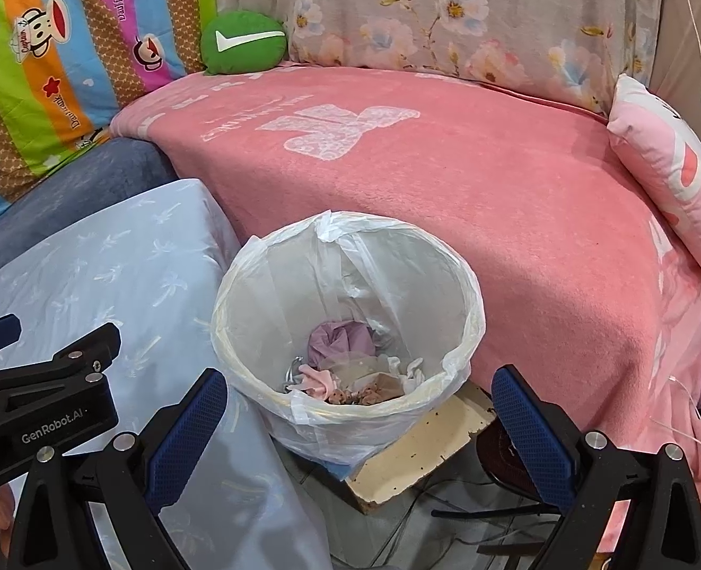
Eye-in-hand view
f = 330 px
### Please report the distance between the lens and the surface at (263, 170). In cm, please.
around 46.1cm

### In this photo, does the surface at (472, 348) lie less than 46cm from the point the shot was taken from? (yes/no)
yes

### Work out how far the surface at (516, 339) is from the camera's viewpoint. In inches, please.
around 13.1in

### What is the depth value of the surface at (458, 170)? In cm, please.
around 40.8cm

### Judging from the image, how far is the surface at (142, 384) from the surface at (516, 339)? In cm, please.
around 38.8cm

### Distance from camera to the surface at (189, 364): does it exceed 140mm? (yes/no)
yes

